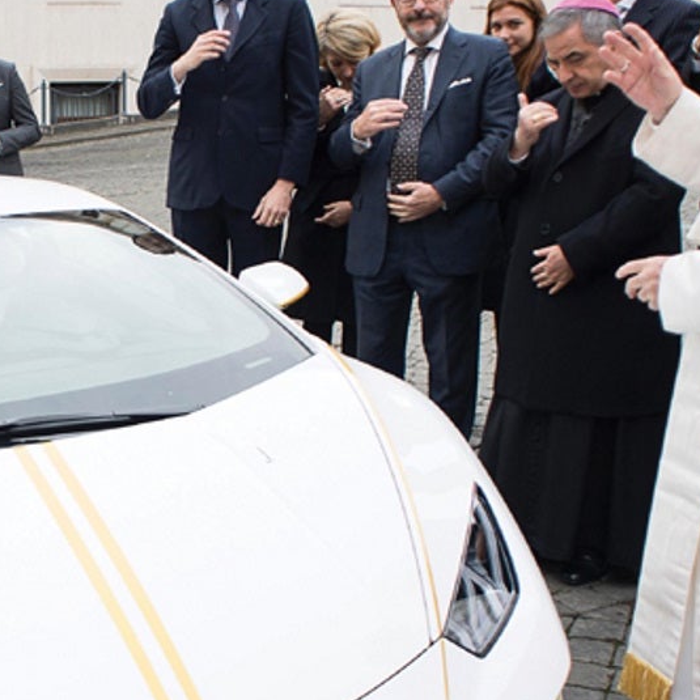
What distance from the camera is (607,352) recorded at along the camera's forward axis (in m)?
4.60

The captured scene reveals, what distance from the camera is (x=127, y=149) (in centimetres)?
2230

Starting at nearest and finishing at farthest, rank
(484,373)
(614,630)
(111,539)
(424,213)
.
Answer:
(111,539) < (614,630) < (424,213) < (484,373)

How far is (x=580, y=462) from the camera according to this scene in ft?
15.3

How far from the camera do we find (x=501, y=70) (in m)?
5.42

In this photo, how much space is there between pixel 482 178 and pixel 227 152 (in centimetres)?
139

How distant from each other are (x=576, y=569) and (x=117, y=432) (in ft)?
7.21

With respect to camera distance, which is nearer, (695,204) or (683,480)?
(683,480)

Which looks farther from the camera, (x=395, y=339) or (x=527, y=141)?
(x=395, y=339)

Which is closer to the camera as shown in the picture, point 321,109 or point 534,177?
point 534,177

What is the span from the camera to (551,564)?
4.85m

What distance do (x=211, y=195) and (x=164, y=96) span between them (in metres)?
0.47

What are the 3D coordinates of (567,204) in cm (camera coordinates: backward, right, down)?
(-468, 70, -47)

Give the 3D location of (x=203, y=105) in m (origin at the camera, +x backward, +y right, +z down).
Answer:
(-6.31, -0.63, -1.06)

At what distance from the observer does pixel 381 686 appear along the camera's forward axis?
2458 mm

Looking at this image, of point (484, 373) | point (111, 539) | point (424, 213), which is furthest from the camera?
point (484, 373)

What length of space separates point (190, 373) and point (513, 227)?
247 cm

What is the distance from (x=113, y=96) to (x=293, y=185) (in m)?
21.8

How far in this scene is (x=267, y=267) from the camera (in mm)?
4212

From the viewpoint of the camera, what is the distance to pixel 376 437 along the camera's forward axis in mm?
3186

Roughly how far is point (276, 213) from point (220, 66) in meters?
0.69

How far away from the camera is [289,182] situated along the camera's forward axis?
6153 mm

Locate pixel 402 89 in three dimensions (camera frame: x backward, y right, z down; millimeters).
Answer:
(-5586, 200, -994)
